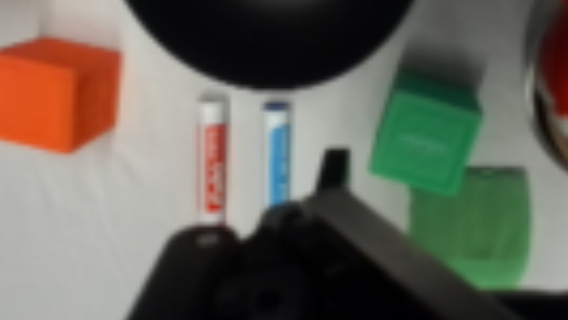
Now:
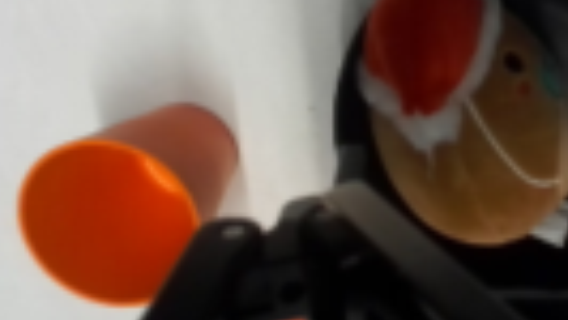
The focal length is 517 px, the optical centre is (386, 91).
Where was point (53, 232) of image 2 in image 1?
out of view
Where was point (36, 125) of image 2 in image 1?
out of view
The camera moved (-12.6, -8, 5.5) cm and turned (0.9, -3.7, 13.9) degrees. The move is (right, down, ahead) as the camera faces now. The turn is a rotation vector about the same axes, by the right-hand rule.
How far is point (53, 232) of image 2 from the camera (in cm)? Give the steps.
Match in image 1: out of view, so can't triangulate
Depth ≈ 22.7 cm
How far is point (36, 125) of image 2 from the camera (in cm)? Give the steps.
Match in image 1: out of view, so can't triangulate
Depth ≈ 29.0 cm
